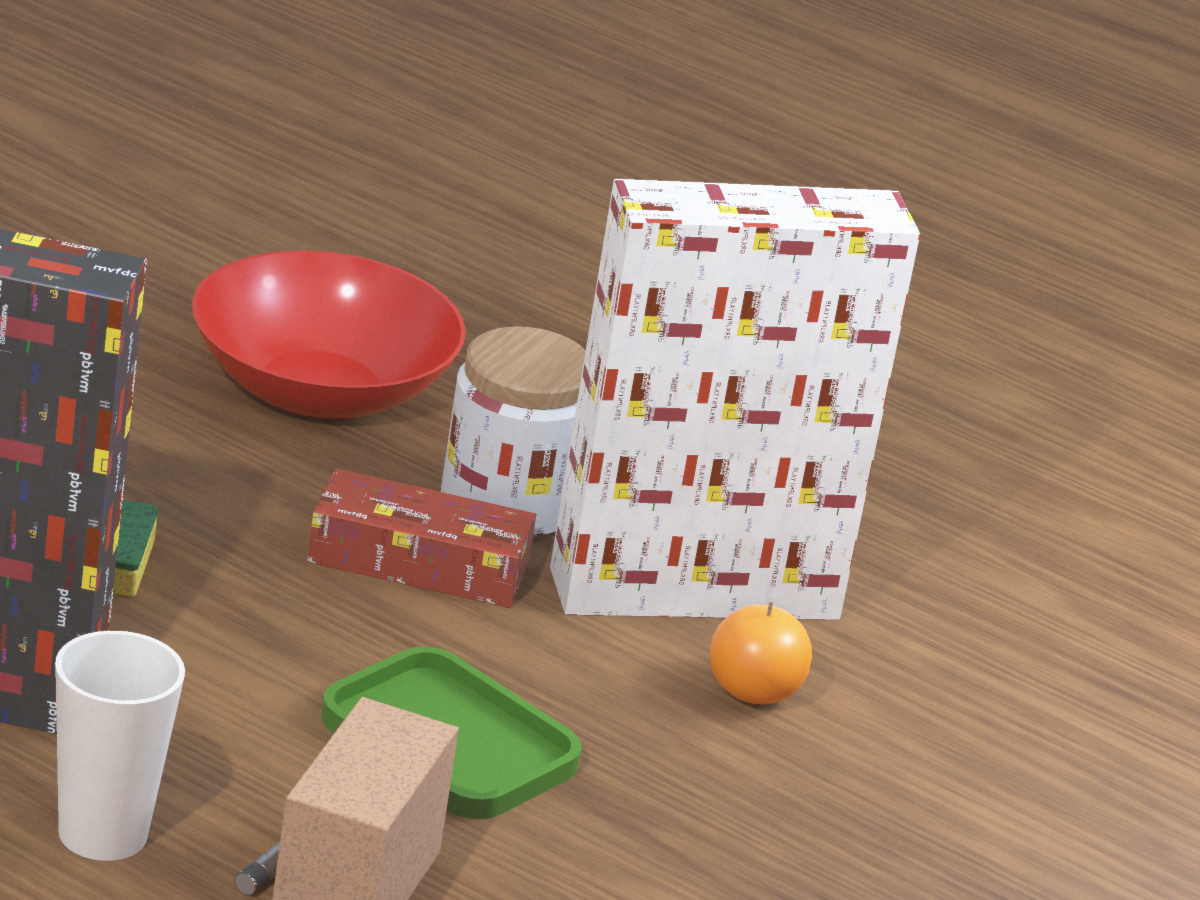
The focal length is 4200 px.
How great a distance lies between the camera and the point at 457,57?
3262mm

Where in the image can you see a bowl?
(327, 331)

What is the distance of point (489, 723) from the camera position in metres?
2.483

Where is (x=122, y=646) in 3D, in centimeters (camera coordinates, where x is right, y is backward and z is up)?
(-26.3, -231.4, -10.8)

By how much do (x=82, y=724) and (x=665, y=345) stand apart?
45.2cm

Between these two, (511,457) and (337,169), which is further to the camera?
(337,169)

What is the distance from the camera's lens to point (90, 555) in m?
2.351

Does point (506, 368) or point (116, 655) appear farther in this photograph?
point (506, 368)

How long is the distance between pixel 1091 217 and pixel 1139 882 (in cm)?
85.4

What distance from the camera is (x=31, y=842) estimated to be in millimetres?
2325

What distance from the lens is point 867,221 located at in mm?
2504

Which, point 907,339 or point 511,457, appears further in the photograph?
point 907,339

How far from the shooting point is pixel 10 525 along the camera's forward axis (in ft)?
7.709

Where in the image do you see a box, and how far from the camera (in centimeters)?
[421, 537], 258.6 centimeters

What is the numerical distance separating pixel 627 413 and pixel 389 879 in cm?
38.5

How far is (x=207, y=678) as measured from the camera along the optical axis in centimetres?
248.6

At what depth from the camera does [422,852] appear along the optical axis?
2330 millimetres

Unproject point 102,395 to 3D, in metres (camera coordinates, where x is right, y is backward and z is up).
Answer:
(-0.272, -2.299, 0.030)

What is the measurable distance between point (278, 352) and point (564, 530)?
0.309 metres
